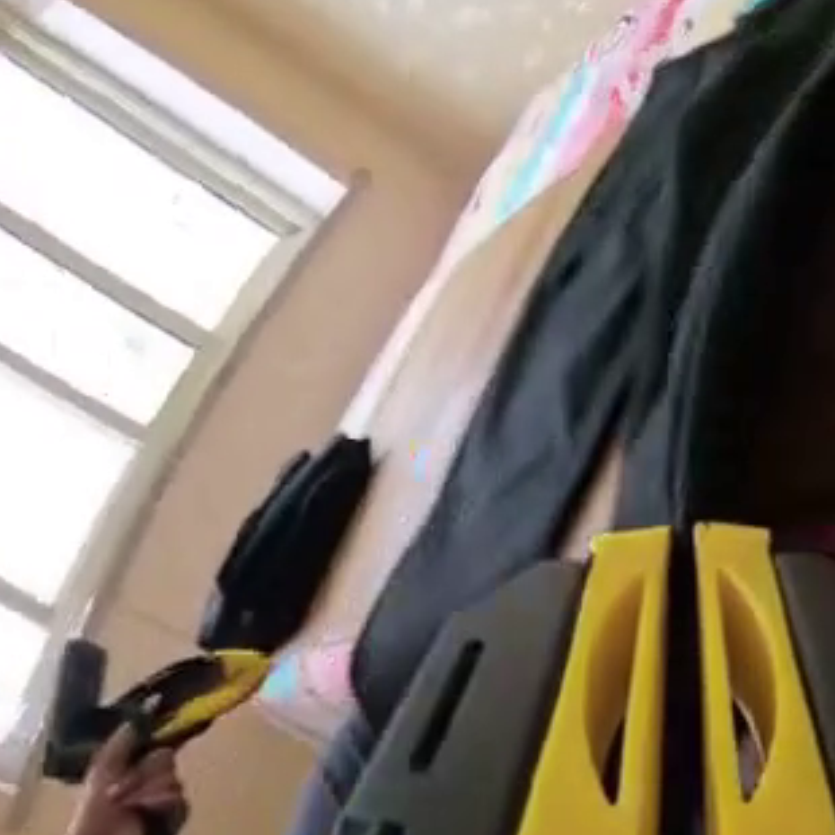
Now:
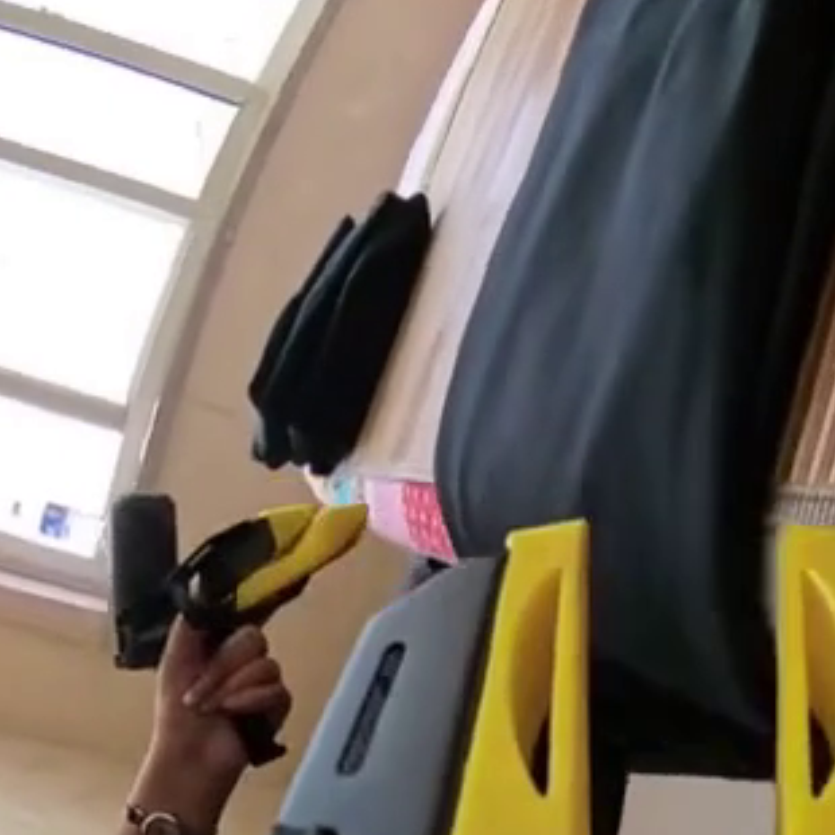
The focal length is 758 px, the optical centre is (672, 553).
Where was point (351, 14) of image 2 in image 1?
[305, 285]
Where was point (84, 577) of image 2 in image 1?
out of view
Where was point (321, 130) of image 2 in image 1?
[266, 384]
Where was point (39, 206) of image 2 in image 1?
[6, 402]
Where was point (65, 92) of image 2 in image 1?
[46, 303]
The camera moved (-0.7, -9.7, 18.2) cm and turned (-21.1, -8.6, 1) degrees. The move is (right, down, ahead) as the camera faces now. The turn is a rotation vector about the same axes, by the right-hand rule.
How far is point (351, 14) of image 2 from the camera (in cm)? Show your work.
In image 1: (305, 285)
Lens distortion: too large to triangulate
Estimated depth ≈ 144.5 cm
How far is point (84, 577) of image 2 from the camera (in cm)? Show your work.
In image 1: out of view, so can't triangulate
Estimated depth ≈ 139.4 cm
